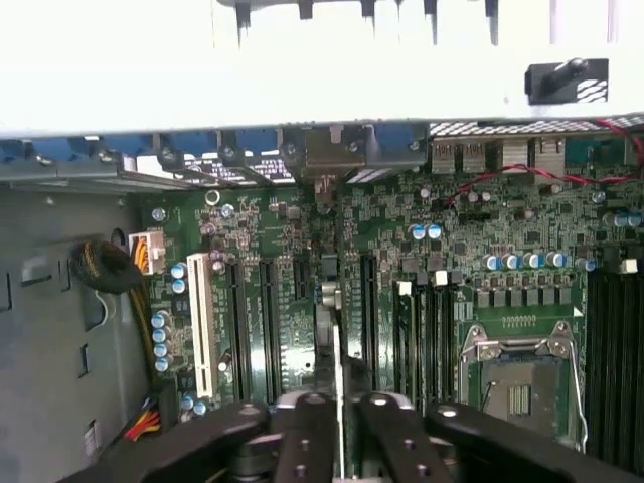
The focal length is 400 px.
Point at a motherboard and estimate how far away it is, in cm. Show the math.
Location: (459, 296)
Opposite edges: (166, 268), (587, 299)
Apparent size = √((587 − 166)² + (299 − 268)²) = 422 px
Real size ≈ 26.5 cm
Depth = focal length × real size ÷ apparent size = 400 × 26.5 ÷ 422 = 25.1 cm
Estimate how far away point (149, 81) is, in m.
0.09
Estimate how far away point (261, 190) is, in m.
0.24
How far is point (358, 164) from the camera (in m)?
0.13
